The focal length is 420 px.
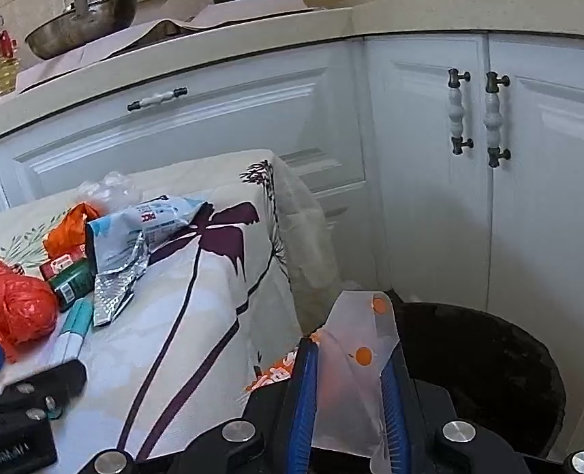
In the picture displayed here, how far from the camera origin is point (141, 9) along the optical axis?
44.02 inches

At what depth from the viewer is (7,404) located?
0.114m

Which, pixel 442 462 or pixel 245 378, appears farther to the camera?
pixel 245 378

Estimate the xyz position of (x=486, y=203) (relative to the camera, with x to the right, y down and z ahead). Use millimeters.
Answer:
(267, -48, 534)

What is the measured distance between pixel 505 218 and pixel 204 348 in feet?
1.454

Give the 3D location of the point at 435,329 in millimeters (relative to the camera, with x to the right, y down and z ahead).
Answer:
(163, 106, 452)

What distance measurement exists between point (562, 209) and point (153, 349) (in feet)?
1.367

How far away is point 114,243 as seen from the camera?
267 mm

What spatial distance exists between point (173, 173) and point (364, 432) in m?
0.451

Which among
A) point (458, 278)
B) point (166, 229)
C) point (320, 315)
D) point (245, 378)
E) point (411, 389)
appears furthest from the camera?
point (458, 278)

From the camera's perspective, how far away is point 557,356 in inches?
17.53

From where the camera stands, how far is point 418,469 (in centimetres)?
6.6

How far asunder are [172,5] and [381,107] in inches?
31.64

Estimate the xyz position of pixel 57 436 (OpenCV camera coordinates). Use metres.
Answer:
(-0.112, 0.090, 0.158)

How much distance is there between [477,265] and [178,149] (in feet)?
1.919

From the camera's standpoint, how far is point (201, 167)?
507 mm

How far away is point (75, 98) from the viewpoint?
693 millimetres

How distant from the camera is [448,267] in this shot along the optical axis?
704mm

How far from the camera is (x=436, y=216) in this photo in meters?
0.695

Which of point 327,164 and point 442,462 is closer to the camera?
point 442,462

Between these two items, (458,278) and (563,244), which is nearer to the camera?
(563,244)

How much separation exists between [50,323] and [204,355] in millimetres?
107

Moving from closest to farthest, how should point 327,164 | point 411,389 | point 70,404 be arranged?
1. point 411,389
2. point 70,404
3. point 327,164
